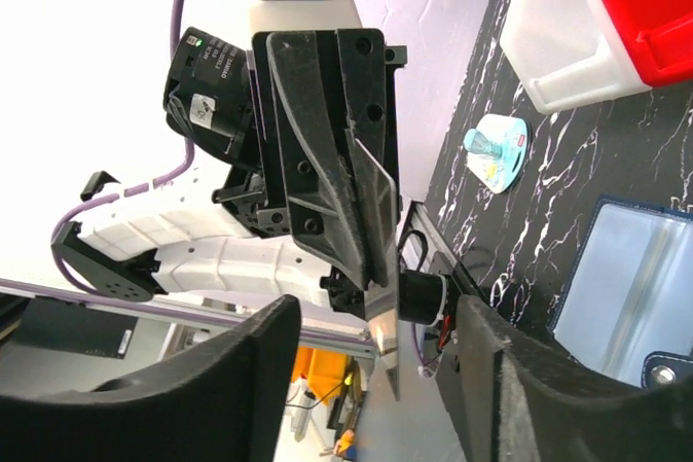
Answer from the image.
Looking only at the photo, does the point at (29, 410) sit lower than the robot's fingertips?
Yes
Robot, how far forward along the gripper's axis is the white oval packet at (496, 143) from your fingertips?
33.1 centimetres
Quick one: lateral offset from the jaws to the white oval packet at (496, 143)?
Right 12.2 centimetres
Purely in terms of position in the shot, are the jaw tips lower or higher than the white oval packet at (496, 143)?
Lower
